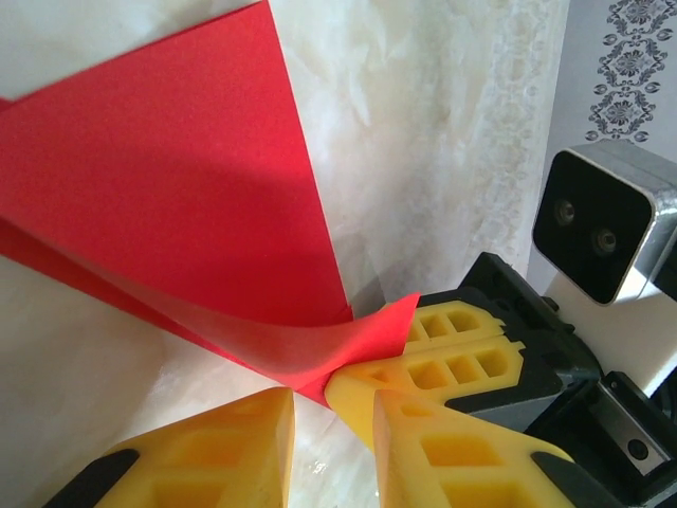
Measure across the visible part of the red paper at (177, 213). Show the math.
Real size ~ 8.3 cm
Edge pixels: (101, 63), (260, 374)
Apparent size = sqrt((260 - 101)**2 + (374 - 63)**2) = 349 px
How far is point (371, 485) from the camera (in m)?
0.21
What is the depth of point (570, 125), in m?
0.57
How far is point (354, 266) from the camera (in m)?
0.16
